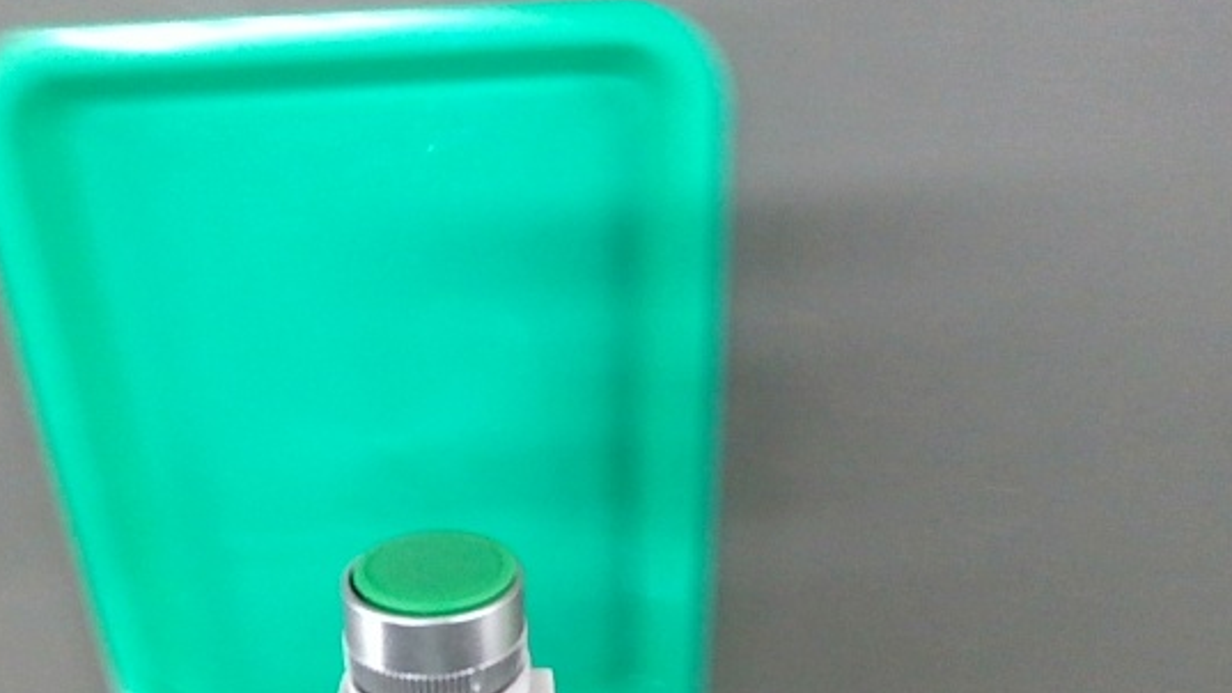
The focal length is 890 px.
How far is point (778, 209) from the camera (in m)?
0.351
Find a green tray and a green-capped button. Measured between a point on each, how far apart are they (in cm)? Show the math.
Green tray: at (359, 278), depth ≈ 35.7 cm
Green-capped button: at (420, 572), depth ≈ 13.5 cm
Difference across the image ≈ 10.0 cm
Depth difference = 35.7 - 13.5 = 22.2 cm
Distance = √(difference across the image² + depth difference²) = √(10.0² + 22.2²) = 24.3 cm
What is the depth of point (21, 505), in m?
0.394
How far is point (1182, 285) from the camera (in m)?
0.369
